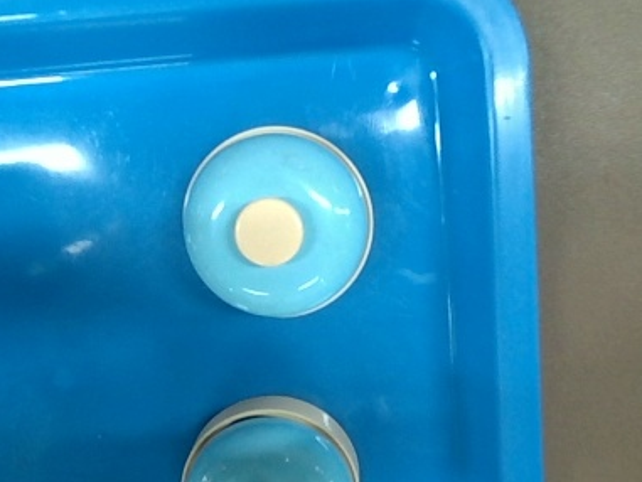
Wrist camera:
Which is the far one, the point at (518,80) or the point at (230,391)? the point at (230,391)
dist the point at (518,80) to the point at (459,179) in meters? around 0.038m
how far away is the point at (459,179) from the camera in this shot
Measure in meters. around 0.219m
Depth-wise, the point at (492,49) or the point at (107,356): which comes first? the point at (492,49)
How far does the point at (105,253) lie from the point of view of this shot in meters? around 0.236m
The point at (14,29) — depth in meters? around 0.201m
